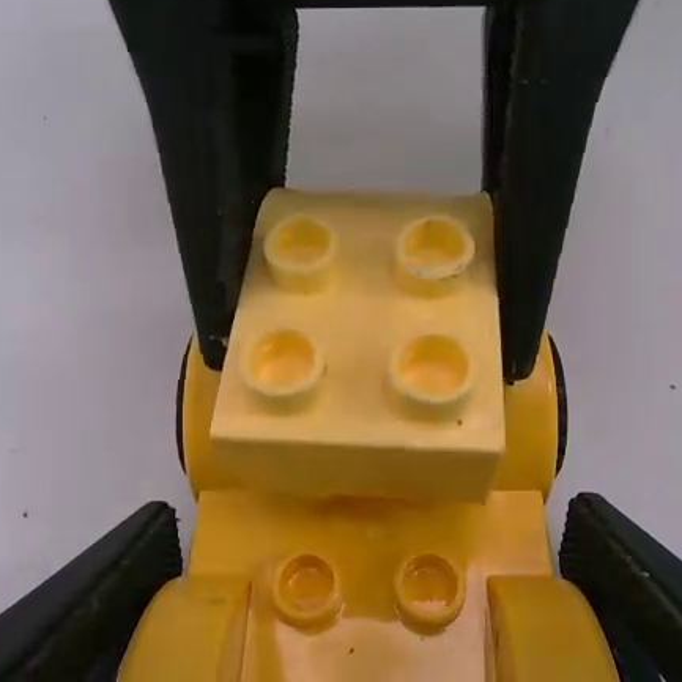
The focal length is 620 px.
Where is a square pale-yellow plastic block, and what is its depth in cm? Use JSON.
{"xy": [359, 389], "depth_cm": 7.4}
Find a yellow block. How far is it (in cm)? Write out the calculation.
Position in the image: (548, 638)
Endpoints: (490, 629), (600, 629)
Span in pixels = 600 - 490 = 110 px
Real span ≈ 1.3 cm
Depth = focal length × real span / span in pixels = 620 × 1.3 / 110 = 7.3 cm
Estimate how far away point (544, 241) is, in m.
0.077
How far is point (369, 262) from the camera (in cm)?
8.4
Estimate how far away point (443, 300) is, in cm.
8.0
